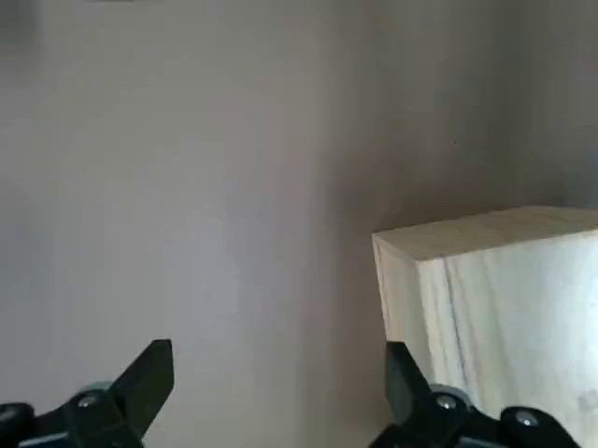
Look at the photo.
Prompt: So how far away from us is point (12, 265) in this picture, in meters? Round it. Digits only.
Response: 0.55

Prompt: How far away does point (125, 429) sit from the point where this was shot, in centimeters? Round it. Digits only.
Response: 8

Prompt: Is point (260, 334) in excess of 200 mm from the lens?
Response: yes

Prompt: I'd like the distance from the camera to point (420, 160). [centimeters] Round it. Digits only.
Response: 55

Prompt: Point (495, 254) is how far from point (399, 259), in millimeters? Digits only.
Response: 104

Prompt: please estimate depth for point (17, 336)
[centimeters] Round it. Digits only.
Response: 57

